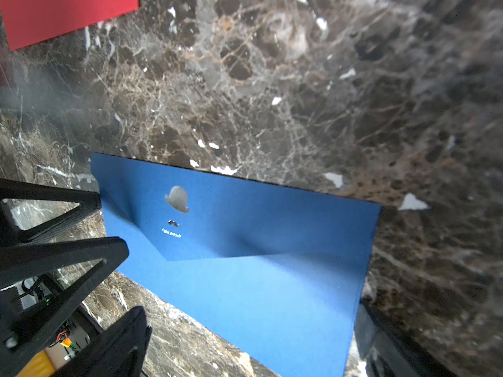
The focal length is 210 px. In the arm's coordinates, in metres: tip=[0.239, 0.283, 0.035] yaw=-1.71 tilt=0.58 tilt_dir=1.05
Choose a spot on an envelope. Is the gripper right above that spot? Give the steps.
Envelope: at (246, 260)
Going straight down, the gripper lands at: (275, 282)
Offset right in the picture: about -0.018 m
Offset up in the picture: about 0.007 m
Picture right, in the arm's axes = (cos(yaw), sin(yaw)) = (cos(-1.71), sin(-1.71)) = (-0.139, -0.990)
Picture up, in the arm's axes = (-sin(yaw), cos(yaw)) = (0.990, -0.139)
Move = offset right * picture right + offset up * picture up = -0.018 * (-0.139, -0.990) + 0.007 * (0.990, -0.139) = (0.009, 0.017) m
Target = tip + move = (0.239, 0.283) + (0.009, 0.017) = (0.248, 0.300) m
Length of the move = sqrt(0.009^2 + 0.017^2) = 0.019 m
Lined up (within 0.02 m)? 0.019 < 0.02, so yes
